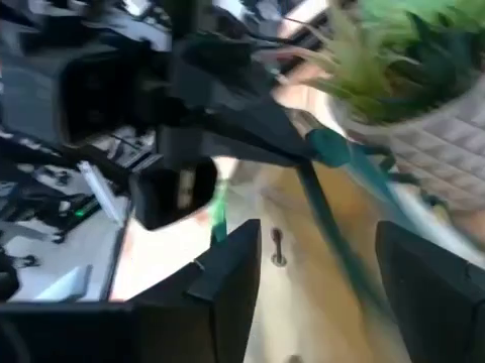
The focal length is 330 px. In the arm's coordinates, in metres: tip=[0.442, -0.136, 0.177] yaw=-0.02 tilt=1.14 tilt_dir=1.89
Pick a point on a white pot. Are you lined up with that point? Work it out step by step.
White pot: at (469, 147)
Where the gripper would land, going straight down: (463, 342)
Error right in the picture: about 0.051 m
Error up in the picture: about 0.085 m
Picture right, in the arm's axes = (cos(yaw), sin(yaw)) = (cos(-0.02), sin(-0.02)) = (1.000, -0.020)
Picture up, in the arm's axes = (-sin(yaw), cos(yaw)) = (0.020, 1.000)
Move = error right * picture right + error up * picture up = 0.051 * (1.000, -0.020) + 0.085 * (0.020, 1.000) = (0.053, 0.084) m
Target = tip + move = (0.442, -0.136) + (0.053, 0.084) = (0.495, -0.052) m
Distance to move = sqrt(0.053^2 + 0.084^2) = 0.099 m
Lined up (within 0.02 m)? 0.099 >= 0.02, so no
